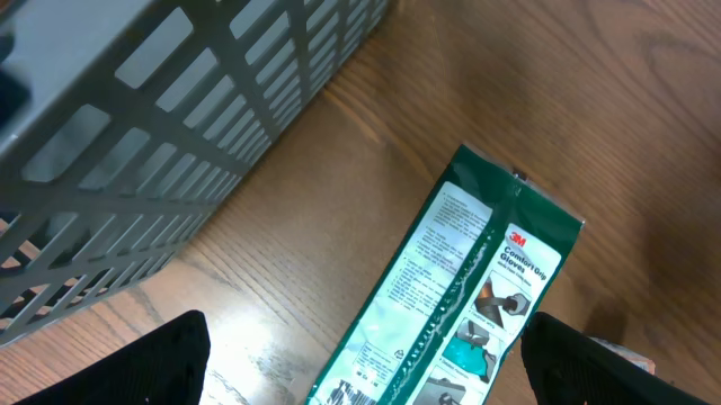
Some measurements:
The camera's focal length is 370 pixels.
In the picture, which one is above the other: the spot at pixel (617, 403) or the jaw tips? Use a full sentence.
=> In the picture, the jaw tips are above the spot at pixel (617, 403).
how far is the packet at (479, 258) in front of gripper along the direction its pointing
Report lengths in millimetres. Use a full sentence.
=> Ignoring sideways offset, the packet at (479, 258) is ahead of the fingertips along the gripper's axis by 202 millimetres.
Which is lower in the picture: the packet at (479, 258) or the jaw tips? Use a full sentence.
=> In the picture, the jaw tips appear lower than the packet at (479, 258).
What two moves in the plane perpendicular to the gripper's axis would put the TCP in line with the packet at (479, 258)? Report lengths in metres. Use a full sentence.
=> It's 0.104 metres to the right and 0.116 metres down in the gripper's frame.
